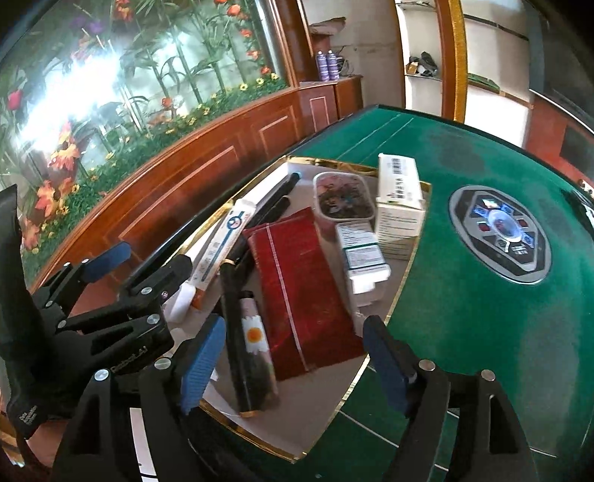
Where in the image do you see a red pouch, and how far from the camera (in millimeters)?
[297, 294], 199 millimeters

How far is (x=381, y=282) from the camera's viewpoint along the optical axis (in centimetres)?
18.2

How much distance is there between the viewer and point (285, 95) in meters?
1.151

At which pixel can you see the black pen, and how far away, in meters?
(237, 335), 0.179 meters

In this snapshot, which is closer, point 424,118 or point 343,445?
point 343,445

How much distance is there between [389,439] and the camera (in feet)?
0.390

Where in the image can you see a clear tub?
(344,198)

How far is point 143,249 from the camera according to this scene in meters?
0.847

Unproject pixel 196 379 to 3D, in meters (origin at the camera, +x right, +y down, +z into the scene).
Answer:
(-0.037, 0.051, 0.069)

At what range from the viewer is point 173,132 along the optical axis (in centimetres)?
81.4

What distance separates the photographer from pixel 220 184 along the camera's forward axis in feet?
3.516

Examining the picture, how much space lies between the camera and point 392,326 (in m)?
0.186

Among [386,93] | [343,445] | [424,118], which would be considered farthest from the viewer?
[386,93]

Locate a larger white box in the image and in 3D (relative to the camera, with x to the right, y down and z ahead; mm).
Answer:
[401, 200], at (90, -36, 185)

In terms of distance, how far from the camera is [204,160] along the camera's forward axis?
3.116ft

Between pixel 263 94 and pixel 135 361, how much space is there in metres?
1.332

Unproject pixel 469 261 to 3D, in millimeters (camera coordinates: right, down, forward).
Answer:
(198, 19, 211)

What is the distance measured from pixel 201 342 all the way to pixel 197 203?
1038 millimetres

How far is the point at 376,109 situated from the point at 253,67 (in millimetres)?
840

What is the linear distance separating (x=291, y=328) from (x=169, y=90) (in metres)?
1.082

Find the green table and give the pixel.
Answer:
(485, 335)

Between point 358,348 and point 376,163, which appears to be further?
point 376,163
